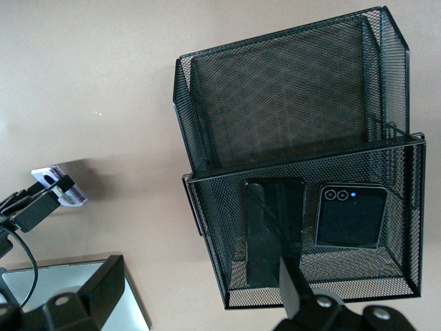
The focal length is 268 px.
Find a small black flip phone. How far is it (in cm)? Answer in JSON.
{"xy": [350, 215], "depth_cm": 30.2}
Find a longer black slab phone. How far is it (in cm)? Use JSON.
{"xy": [271, 231], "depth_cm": 33.0}
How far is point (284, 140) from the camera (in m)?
0.426
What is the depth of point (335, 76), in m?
0.384
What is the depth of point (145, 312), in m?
0.606
